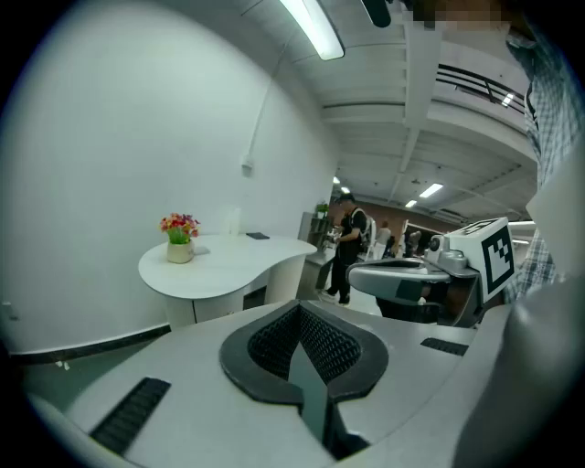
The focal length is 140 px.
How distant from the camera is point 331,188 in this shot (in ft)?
8.369

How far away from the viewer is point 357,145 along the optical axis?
7.630 feet

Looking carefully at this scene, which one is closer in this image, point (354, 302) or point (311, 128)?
point (311, 128)

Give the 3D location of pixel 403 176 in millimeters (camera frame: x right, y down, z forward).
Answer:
(2686, -1410, 2784)

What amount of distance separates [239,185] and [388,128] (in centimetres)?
221.0

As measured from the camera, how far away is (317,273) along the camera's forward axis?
1.876 m

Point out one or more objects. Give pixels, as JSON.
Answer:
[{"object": "person", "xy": [347, 246]}]

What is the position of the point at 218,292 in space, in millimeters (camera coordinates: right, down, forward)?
(-243, 190, 387)

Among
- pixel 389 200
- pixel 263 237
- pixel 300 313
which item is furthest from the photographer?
pixel 389 200

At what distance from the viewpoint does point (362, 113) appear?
1.306 m

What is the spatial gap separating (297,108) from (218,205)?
1349mm

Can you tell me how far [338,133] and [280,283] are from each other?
2633mm

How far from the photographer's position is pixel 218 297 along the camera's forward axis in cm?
37.5

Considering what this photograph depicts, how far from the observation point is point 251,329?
0.062 metres

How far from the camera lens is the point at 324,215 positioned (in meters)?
2.221

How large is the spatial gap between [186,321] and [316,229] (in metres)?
1.935

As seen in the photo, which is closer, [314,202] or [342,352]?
[342,352]

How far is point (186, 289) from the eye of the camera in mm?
350
